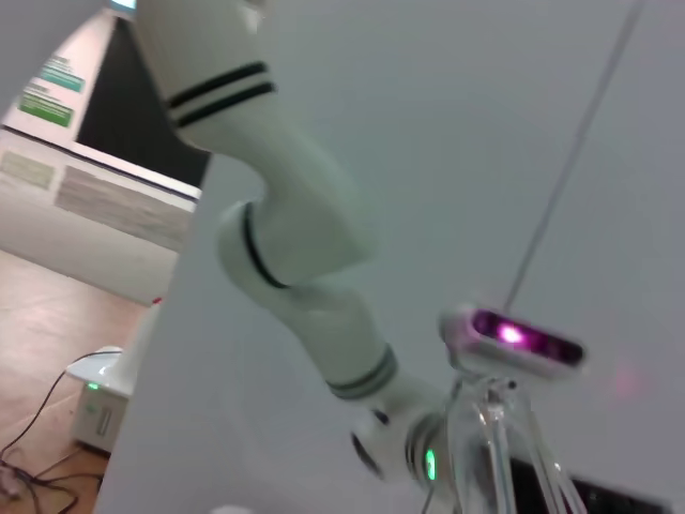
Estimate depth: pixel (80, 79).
Roughly 613.3 centimeters.

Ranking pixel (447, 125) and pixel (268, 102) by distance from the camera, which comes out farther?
Pixel (447, 125) is deeper.

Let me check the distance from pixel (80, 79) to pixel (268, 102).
It comes to 643.1 centimeters.

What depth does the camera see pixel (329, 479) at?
Approximately 77.1 centimeters.

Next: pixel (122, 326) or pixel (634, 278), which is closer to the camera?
Pretty sure it's pixel (634, 278).

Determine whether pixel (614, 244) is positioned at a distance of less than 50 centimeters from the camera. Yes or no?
No.

